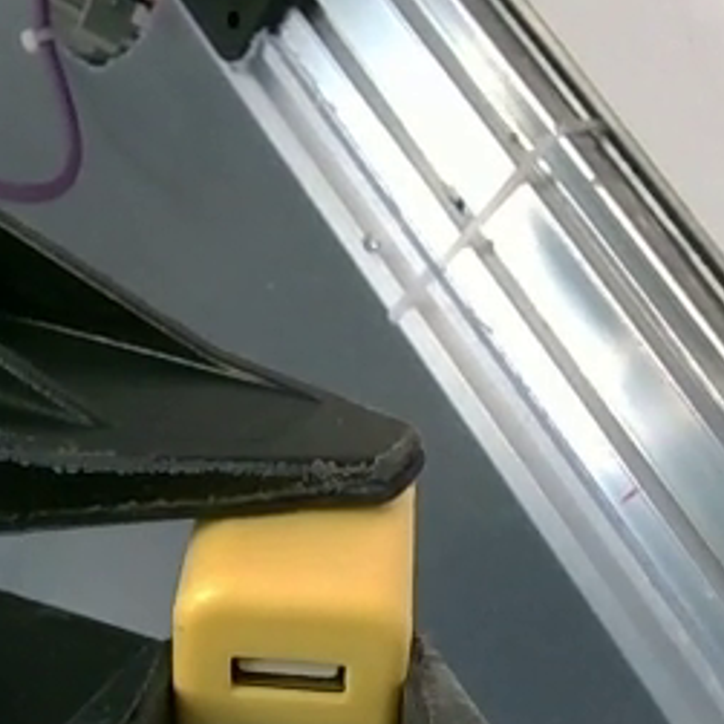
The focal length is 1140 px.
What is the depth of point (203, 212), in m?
0.45
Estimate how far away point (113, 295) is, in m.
0.15
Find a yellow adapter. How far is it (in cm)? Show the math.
Pixel: (292, 604)
Opposite edges: (175, 668), (406, 676)
Apparent size = √((406 - 175)² + (676 - 668)²) = 231 px
Actual size ≈ 2.5 cm
Distance = focal length × actual size / apparent size = 1140 × 2.5 / 231 = 12.3 cm
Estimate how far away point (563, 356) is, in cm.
34.9
